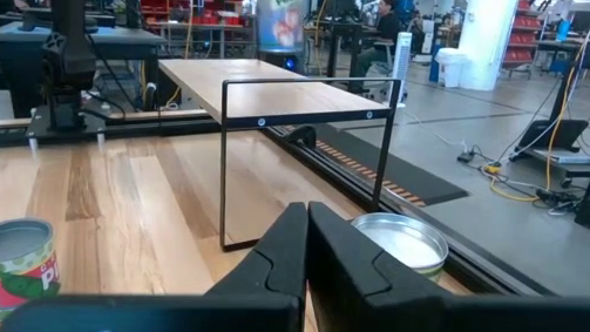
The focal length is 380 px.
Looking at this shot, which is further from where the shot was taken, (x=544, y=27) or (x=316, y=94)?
(x=544, y=27)

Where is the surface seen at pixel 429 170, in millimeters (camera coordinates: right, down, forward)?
(999, 34, 2921)

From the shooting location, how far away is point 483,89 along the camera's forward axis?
14.646 feet

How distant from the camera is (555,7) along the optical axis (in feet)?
14.190

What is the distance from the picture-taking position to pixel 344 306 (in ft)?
0.232

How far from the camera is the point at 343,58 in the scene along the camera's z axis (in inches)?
155.24

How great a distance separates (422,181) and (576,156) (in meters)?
1.261

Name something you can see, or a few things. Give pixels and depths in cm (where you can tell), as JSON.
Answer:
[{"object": "silver-topped can", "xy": [398, 248]}, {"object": "shelf", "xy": [256, 81]}, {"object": "green-and-red can", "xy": [6, 266], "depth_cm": 26.4}, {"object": "held can", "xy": [278, 14], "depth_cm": 55.4}]

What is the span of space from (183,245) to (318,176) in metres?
0.260

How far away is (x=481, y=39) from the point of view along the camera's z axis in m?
4.092

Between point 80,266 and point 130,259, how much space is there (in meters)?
0.046

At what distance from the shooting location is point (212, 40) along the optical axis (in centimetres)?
403.6

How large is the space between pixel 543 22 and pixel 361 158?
2.994 metres

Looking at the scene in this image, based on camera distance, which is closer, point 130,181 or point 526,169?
point 130,181

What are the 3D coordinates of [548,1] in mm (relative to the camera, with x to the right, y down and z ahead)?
(2725, -1775, 4235)

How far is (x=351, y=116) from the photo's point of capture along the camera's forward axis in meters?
0.407

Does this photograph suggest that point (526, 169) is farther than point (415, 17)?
No

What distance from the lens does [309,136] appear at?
682mm
